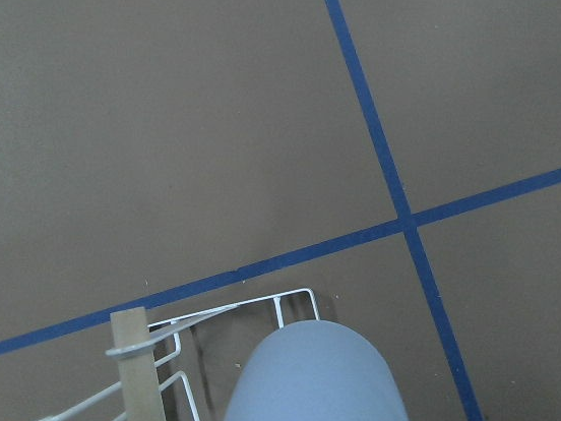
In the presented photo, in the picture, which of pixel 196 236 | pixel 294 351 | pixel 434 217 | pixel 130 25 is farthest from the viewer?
pixel 130 25

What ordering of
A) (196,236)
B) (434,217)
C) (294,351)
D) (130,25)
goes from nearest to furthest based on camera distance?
(294,351), (434,217), (196,236), (130,25)

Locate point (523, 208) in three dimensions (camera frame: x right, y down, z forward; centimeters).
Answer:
(16.8, -0.1, 32.5)

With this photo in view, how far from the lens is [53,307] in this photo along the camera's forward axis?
14.29 inches

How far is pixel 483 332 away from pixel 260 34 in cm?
26.9

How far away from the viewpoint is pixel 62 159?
1.226 feet

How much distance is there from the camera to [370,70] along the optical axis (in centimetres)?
34.9

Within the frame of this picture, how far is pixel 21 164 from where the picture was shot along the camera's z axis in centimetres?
37.8

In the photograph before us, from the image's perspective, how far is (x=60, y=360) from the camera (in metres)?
0.358

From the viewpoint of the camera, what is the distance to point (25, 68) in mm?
386

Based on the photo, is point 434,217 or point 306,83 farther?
point 306,83

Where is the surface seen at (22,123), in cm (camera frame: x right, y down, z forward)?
(-20.8, -7.0, 38.1)

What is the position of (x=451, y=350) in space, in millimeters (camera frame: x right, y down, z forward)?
(117, 96, 321)

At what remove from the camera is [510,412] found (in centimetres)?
31.3

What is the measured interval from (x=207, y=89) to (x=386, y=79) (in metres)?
0.134

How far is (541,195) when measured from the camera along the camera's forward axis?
324mm

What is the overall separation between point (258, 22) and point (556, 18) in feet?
0.701

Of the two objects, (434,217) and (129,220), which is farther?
(129,220)

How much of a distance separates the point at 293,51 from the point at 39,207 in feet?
0.763

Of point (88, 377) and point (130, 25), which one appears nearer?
point (88, 377)

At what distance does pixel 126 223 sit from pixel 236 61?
149 millimetres

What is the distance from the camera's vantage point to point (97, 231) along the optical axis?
1.195ft

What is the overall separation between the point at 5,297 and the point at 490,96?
39.5cm
